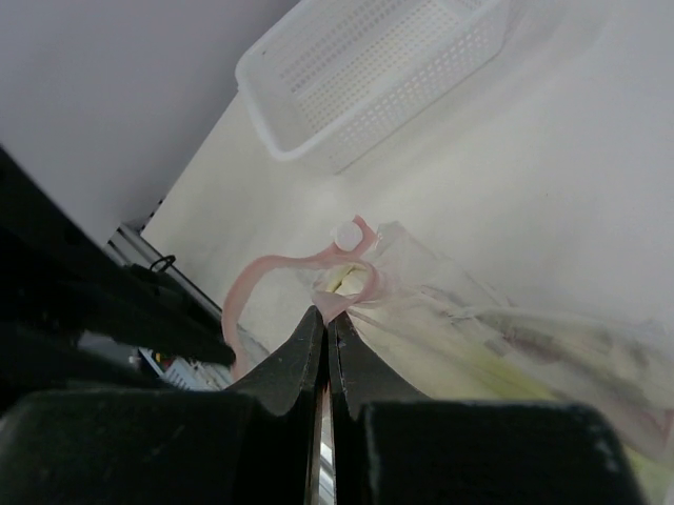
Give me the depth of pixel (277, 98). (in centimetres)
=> approximately 64.4 cm
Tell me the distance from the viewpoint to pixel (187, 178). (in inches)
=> approximately 30.0 in
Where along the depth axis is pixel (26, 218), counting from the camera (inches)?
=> approximately 5.6 in
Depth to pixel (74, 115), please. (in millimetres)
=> approximately 688 mm
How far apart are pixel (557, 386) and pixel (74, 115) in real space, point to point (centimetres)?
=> approximately 79.6 cm
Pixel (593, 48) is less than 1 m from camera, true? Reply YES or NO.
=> YES
